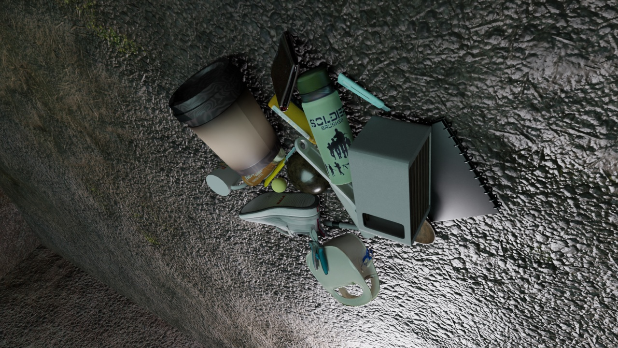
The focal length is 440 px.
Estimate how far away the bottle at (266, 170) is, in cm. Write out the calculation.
Edge pixels: (244, 182), (285, 152)
Real size across the view: about 13.0 cm
Apparent size = sqrt((285 - 244)^2 + (182 - 152)^2) = 51 px
Distance = focal length * real size / apparent size = 440 * 13.0 / 51 = 112.2 cm
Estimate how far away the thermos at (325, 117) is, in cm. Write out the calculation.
Edge pixels: (308, 70), (350, 182)
Real size across the view: about 24.1 cm
Apparent size = sqrt((350 - 308)^2 + (182 - 70)^2) = 120 px
Distance = focal length * real size / apparent size = 440 * 24.1 / 120 = 88.4 cm
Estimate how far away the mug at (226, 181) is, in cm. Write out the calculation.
Edge pixels: (218, 163), (244, 187)
Real size across the view: about 9.6 cm
Apparent size = sqrt((244 - 218)^2 + (187 - 163)^2) = 35 px
Distance = focal length * real size / apparent size = 440 * 9.6 / 35 = 120.7 cm
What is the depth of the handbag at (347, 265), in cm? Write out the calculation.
Edge pixels: (327, 240), (366, 304)
Real size across the view: about 20.5 cm
Apparent size = sqrt((366 - 327)^2 + (304 - 240)^2) = 75 px
Distance = focal length * real size / apparent size = 440 * 20.5 / 75 = 120.3 cm
